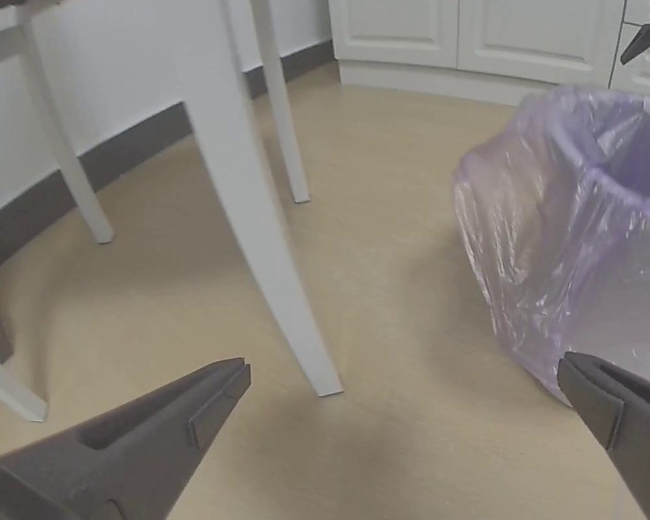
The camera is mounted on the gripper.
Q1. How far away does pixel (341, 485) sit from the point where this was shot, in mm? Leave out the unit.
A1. 280

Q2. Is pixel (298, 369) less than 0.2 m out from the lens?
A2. No

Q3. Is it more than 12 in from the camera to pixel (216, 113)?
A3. No

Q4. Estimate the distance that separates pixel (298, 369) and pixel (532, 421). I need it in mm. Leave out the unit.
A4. 239

